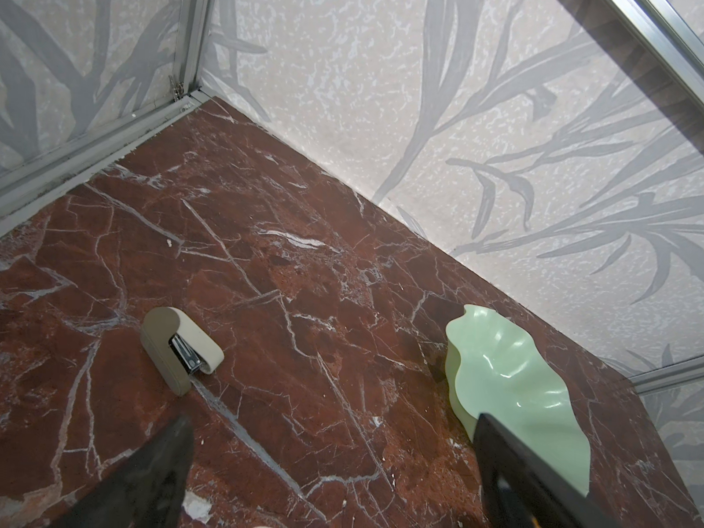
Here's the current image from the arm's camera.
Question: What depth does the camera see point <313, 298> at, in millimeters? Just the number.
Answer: 364

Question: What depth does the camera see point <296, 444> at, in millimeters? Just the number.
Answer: 264

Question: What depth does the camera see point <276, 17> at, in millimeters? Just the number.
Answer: 439

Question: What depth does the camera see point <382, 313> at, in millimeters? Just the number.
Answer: 417

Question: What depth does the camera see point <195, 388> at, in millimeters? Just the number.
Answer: 242

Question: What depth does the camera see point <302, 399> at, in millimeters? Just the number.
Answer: 288

